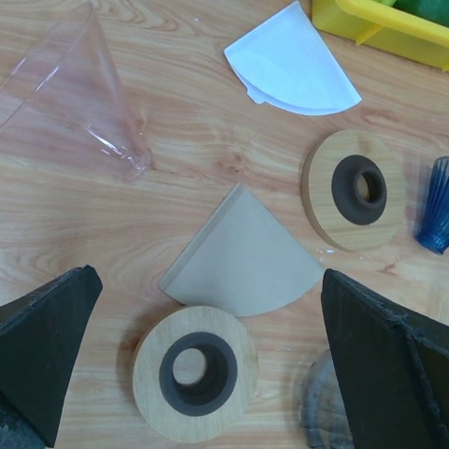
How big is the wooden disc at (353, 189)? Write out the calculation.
Physical size ≈ 11.7 cm
Opposite edges: (343, 130), (364, 249)
Size in pixels = sqrt((364 - 343)^2 + (249 - 130)^2) = 121 px
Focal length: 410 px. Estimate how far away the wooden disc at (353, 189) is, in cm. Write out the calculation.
Depth = focal length * physical size / size in pixels = 410 * 11.7 / 121 = 39.6 cm
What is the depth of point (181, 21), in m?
0.349
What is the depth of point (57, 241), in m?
0.295
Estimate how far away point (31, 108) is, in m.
0.294
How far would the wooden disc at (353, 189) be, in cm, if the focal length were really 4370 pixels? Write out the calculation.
Depth = focal length * physical size / size in pixels = 4370 * 11.7 / 121 = 422.6 cm
